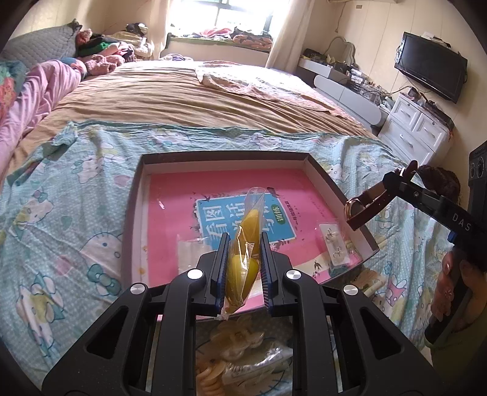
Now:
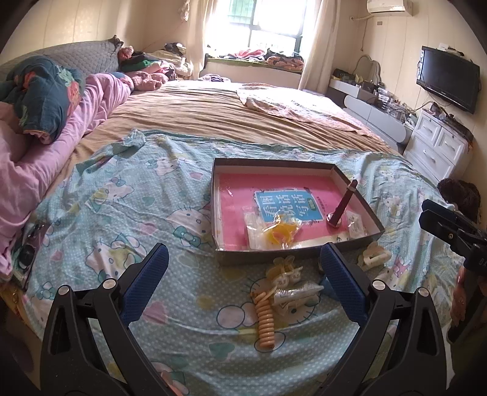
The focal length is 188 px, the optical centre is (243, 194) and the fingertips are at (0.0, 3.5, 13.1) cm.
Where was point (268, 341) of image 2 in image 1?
out of view
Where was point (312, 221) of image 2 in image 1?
[279, 243]
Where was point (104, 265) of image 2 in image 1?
[28, 317]
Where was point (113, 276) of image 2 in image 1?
[39, 332]
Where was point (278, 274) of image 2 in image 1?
[227, 344]
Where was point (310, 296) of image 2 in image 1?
[276, 366]
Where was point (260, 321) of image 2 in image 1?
out of view
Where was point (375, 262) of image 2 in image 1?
[368, 296]
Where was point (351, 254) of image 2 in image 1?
[334, 286]
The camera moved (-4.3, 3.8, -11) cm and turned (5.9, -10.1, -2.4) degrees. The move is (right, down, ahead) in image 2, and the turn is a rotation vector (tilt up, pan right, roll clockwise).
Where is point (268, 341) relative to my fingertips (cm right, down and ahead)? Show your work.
In image 1: out of view, so can't triangulate
Depth by eye ≈ 15.6 cm
Right of the camera ≈ 2.8 cm
Down from the camera ≈ 16.0 cm
From the fingertips = (right, down, depth) - fingertips = (2.8, 16.0, 15.6) - (0.0, 3.5, 13.1) = (2.8, 12.5, 2.5) cm
Between the fingers? no
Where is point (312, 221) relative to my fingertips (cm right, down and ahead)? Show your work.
In image 1: (279, 243)
Lens distortion: small
Without the rotation = (279, 243) rotated by (-5.9, 10.1, 2.4) degrees = (314, 270)
Disparity in y = 270 - 221 = 49 px
Pixels from centre = 270 - 194 = 76 px
Depth = (focal length × move down - pixels from centre × move ahead) / disparity = (188 × 3.8 - 76 × (-11)) / 49 = (714.4 - (-836)) / 49 = 1550.4 / 49 = 31.6 cm
Right of the camera ≈ 12.3 cm
Down from the camera ≈ 4.9 cm
From the fingertips = (right, down, depth) - fingertips = (12.3, 4.9, 31.6) - (0.0, 3.5, 13.1) = (12.3, 1.4, 18.5) cm
Between the fingers? no
